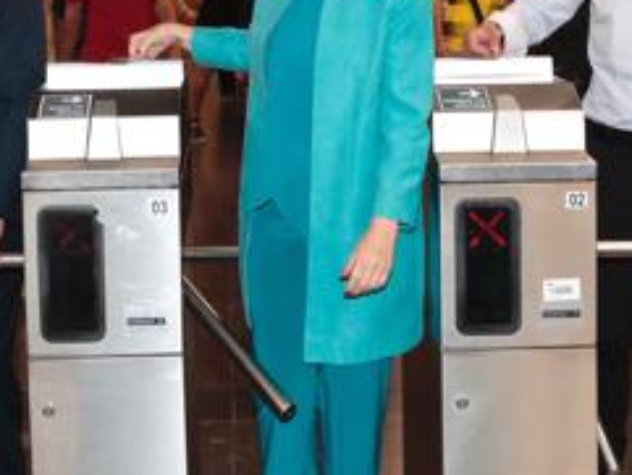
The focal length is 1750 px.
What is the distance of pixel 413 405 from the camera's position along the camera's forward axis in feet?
10.5

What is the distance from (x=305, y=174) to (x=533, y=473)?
594 mm

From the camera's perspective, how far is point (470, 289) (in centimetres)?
275

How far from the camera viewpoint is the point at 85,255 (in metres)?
2.64

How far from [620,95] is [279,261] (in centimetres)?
77

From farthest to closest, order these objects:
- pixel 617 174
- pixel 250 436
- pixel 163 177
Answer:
pixel 250 436 → pixel 617 174 → pixel 163 177

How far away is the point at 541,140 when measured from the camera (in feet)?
9.00

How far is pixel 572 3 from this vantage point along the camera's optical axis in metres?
3.40

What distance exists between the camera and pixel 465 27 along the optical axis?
307 inches

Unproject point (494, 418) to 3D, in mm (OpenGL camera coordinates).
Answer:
(279, -284, -2803)

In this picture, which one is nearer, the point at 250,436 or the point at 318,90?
the point at 318,90

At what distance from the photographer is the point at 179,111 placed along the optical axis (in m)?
2.72

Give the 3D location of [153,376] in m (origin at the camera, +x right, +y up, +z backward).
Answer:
(-0.25, -0.21, -2.71)

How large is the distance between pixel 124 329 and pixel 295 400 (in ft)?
1.20

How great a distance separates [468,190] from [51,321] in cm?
67

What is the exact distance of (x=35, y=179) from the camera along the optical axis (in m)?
2.60

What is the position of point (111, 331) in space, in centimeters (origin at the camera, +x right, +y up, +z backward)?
(-31, -14, -268)

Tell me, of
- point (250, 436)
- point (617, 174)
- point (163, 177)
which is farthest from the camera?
point (250, 436)

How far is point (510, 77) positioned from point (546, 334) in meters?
0.44

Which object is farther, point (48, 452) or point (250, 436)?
point (250, 436)

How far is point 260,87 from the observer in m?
2.84

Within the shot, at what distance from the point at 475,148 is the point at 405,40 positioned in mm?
201

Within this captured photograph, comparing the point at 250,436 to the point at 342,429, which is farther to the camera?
the point at 250,436
